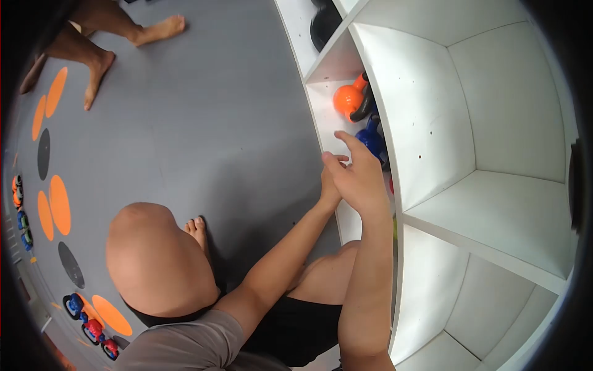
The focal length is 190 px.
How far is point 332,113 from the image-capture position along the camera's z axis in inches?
21.38

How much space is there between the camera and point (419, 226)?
0.726ft

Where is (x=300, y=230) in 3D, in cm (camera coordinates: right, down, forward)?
(1.1, 8.3, 35.3)

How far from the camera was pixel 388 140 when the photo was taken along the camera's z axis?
0.832 ft

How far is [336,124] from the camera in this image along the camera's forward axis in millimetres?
547

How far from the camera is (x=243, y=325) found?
0.21m

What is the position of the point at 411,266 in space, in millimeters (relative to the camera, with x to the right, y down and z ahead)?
(231, 157, 299)

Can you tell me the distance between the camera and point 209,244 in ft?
1.72

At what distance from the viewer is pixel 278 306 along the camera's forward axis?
1.228 ft

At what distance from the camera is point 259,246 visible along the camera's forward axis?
533mm

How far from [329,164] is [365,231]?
0.10 metres

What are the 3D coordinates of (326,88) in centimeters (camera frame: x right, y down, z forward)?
(10.0, -30.3, 52.4)

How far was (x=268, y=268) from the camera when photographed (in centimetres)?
32.0
